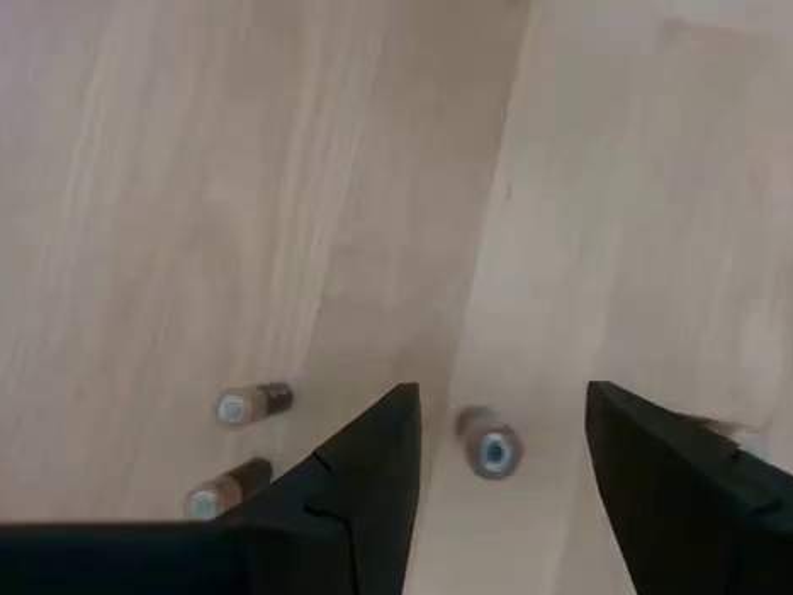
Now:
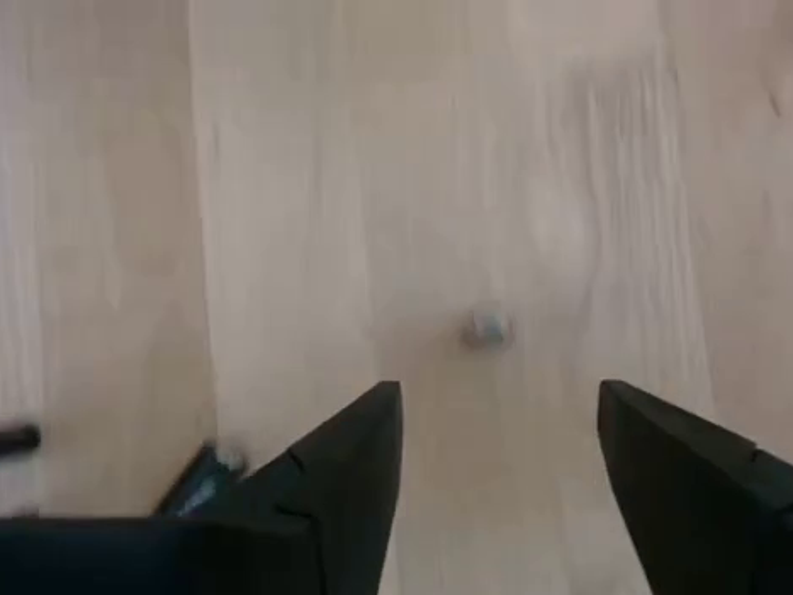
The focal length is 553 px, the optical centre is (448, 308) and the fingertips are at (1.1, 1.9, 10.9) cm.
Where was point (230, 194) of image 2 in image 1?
[506, 243]
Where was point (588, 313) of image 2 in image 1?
[767, 435]
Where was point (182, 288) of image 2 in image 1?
[445, 306]
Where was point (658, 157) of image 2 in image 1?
out of view
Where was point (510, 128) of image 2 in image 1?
[744, 267]
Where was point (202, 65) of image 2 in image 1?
[513, 132]
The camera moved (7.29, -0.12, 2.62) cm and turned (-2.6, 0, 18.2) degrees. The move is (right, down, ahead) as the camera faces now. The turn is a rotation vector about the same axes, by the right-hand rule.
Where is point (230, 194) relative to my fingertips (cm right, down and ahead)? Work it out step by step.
In image 1: (506, 243)
Lens distortion: small
Without the rotation = (506, 243) rotated by (2.6, 0, -18.2) degrees = (479, 203)
Shift in x = 479 − 230 = 249 px
Pixels from centre = 479 − 448 = 31 px
Depth = (focal length × move right − pixels from centre × move ahead) ÷ shift = (553 × 7.29 − 31 × 2.62) ÷ 249 = (4031.37 − 81.22) ÷ 249 = 3950.15 ÷ 249 = 15.9 cm
Right of the camera = (x − centre x) × depth ÷ focal length = (230 − 448) × 15.9 ÷ 553 = -6.3 cm
Down from the camera = (y − centre y) × depth ÷ focal length = (194 − 308) × 15.9 ÷ 553 = -3.3 cm
From the fingertips = (right, down, depth) − fingertips = (-6.3, -3.3, 15.9) − (1.1, 1.9, 10.9) = (-7.4, -5.2, 5.0) cm
Between the fingers? no
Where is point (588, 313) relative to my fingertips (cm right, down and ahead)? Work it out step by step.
In image 1: (767, 435)
Lens distortion: small
Without the rotation = (767, 435) rotated by (2.6, 0, -18.2) degrees = (785, 304)
Shift in x = 785 − 588 = 197 px
Pixels from centre = 785 − 448 = 337 px
Depth = (focal length × move right − pixels from centre × move ahead) ÷ shift = (553 × 7.29 − 337 × 2.62) ÷ 197 = (4031.37 − 882.94) ÷ 197 = 3148.43 ÷ 197 = 16.0 cm
Right of the camera = (x − centre x) × depth ÷ focal length = (588 − 448) × 16.0 ÷ 553 = 4.1 cm
Down from the camera = (y − centre y) × depth ÷ focal length = (313 − 308) × 16.0 ÷ 553 = 0.1 cm
From the fingertips = (right, down, depth) − fingertips = (4.1, 0.1, 16.0) − (1.1, 1.9, 10.9) = (3.0, -1.8, 5.1) cm
Between the fingers? no
